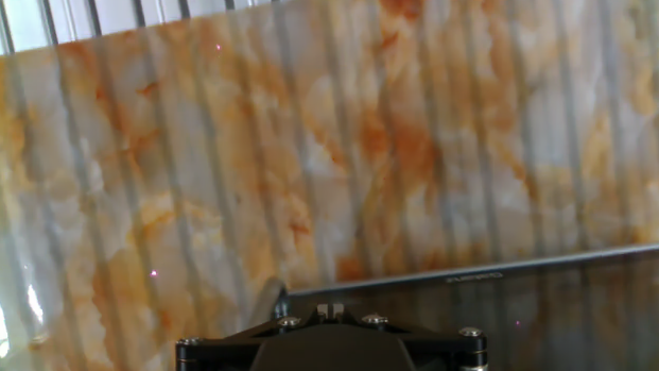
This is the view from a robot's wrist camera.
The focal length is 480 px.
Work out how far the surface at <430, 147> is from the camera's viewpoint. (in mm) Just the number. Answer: 426
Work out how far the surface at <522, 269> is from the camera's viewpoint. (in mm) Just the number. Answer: 434
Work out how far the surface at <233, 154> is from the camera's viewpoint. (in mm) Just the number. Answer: 429
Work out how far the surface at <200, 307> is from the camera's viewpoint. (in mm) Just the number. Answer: 444
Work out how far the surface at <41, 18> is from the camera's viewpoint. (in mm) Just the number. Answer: 420
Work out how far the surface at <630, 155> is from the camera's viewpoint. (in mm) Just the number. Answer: 425
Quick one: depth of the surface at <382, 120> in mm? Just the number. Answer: 424
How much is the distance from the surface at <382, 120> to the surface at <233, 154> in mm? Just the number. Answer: 136
